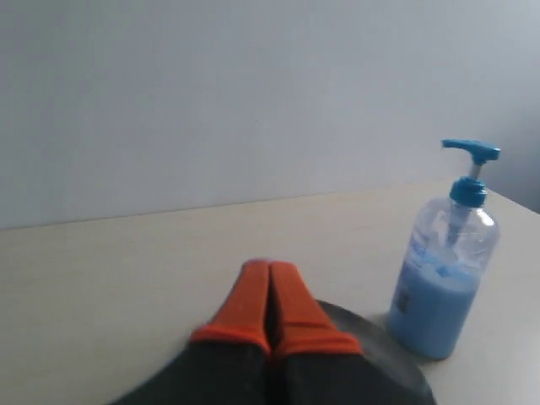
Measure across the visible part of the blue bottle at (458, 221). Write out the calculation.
Actual size ≈ 25.3 cm
Opposite edges: (415, 352), (485, 143)
Size in pixels = sqrt((485 - 415)^2 + (352 - 143)^2) = 220 px
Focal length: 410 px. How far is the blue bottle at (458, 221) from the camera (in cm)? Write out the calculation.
Distance = focal length * actual size / size in pixels = 410 * 25.3 / 220 = 47.1 cm
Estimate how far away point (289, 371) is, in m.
0.069
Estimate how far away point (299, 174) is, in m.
0.811
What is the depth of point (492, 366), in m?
0.489
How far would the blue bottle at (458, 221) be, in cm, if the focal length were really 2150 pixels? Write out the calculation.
Distance = focal length * actual size / size in pixels = 2150 * 25.3 / 220 = 247.2 cm
